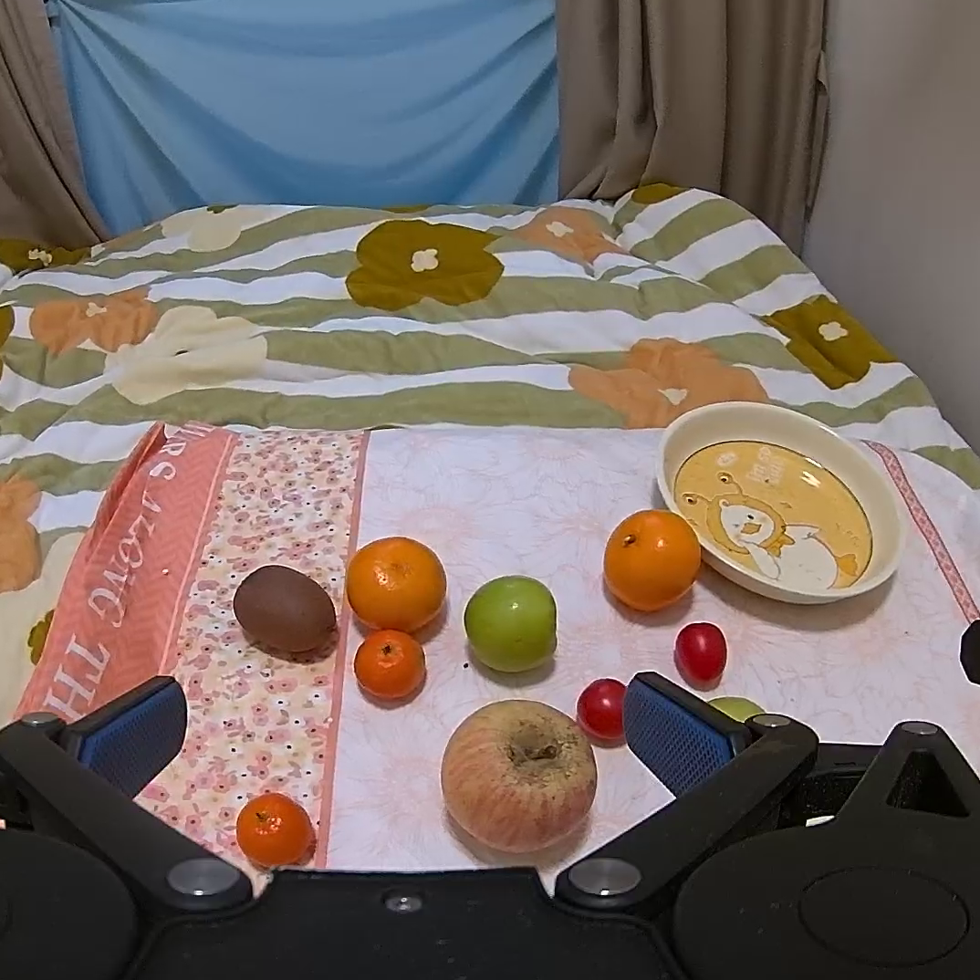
For the kiwi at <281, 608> to end up at the cream plate at <793, 513>, does it shift right or left?
Right.
in the frame, does the cream plate at <793, 513> sit left or right of the green apple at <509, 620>?
Right.
In the robot's view, is the kiwi narrower than 16 cm?
Yes.
Does the green apple stay within the width that fits between gripper fingers opened to 2.1 cm?
No.
